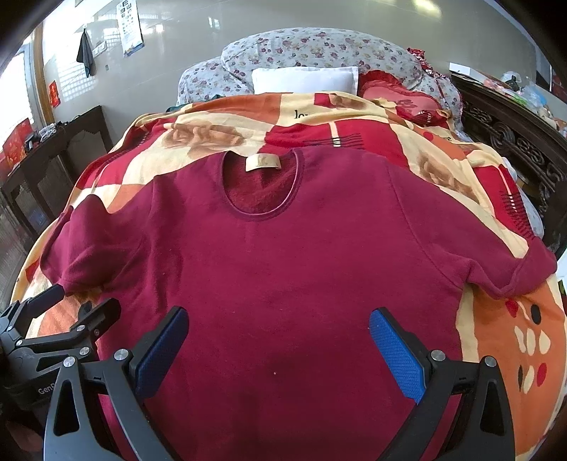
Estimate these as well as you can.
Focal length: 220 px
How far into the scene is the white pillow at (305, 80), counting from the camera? 61.2 centimeters
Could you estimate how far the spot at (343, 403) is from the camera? 11.2 centimeters
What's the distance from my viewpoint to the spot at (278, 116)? 45.2 centimeters
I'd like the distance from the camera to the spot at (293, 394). 12.3 centimeters
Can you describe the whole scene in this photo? A maroon long-sleeved shirt is spread out on a bed covered with an orange, cream and red patterned cloth, with black gripper parts reaching in from the bottom and left. Behind it are a white pillow, floral-patterned bedding and a bundle of red fabric. Dark wooden furniture stands at the sides, and a pale, glossy wall is at the back.
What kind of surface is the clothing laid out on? A bed with a patterned cover
